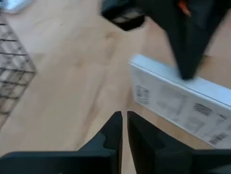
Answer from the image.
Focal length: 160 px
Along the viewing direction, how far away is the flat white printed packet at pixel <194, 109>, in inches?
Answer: ~5.8 in
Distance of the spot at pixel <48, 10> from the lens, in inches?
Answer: ~16.0 in
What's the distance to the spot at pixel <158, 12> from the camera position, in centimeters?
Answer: ~13.6 cm
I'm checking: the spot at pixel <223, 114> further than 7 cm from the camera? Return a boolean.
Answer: true
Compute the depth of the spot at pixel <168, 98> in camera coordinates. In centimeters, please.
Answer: ~16.0 cm
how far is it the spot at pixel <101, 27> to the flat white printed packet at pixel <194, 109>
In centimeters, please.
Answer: ~25.3 cm
